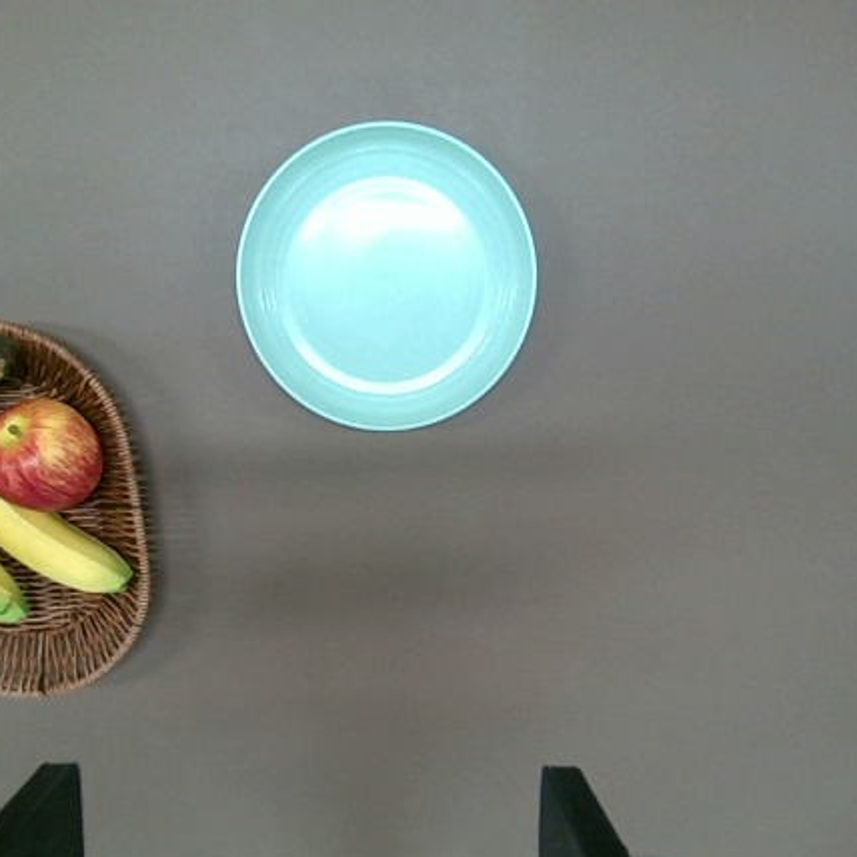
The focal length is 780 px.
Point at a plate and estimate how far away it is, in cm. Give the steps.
Pixel: (385, 259)
Opposite edges: (386, 123), (386, 429)
Apparent size = 429 - 123 = 306 px
Real size ≈ 19.9 cm
Distance from the camera = focal length * real size / apparent size = 780 * 19.9 / 306 = 50.7 cm
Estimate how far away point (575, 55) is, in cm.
49.8
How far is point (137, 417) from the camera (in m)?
0.561
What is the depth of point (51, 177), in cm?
52.1
